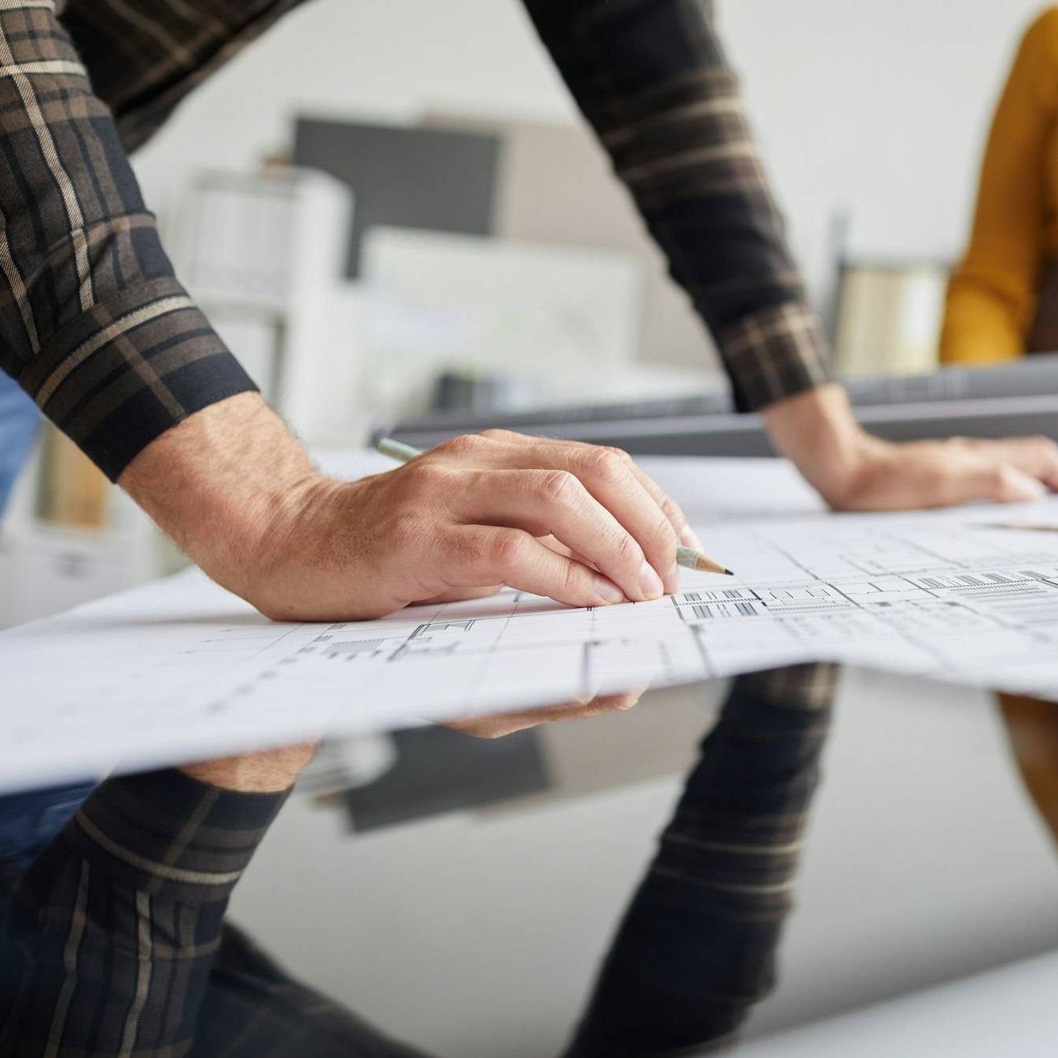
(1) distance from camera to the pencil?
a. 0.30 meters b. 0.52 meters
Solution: b
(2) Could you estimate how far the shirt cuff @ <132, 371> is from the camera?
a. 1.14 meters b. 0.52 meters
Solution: b
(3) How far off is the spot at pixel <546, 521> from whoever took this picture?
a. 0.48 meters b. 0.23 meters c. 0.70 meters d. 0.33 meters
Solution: a
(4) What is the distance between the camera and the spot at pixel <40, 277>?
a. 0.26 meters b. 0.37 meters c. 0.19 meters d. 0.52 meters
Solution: d
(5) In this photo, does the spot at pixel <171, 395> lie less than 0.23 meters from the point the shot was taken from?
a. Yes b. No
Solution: b
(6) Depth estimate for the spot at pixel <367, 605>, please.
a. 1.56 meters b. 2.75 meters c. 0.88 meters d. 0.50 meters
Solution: d
